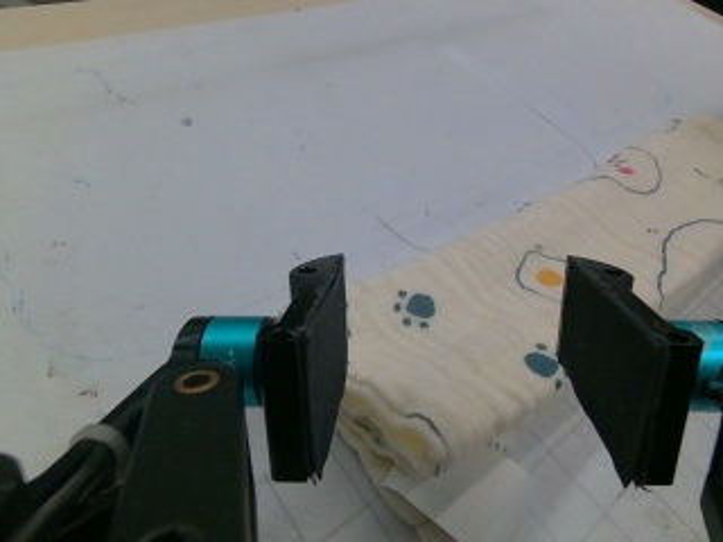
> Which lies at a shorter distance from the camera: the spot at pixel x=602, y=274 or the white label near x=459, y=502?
the spot at pixel x=602, y=274
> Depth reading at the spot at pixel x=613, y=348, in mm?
79 mm
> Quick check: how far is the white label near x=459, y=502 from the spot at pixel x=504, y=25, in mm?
366 mm
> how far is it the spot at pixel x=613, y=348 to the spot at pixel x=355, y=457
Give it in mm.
97 mm
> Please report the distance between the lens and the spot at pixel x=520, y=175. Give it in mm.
255 mm
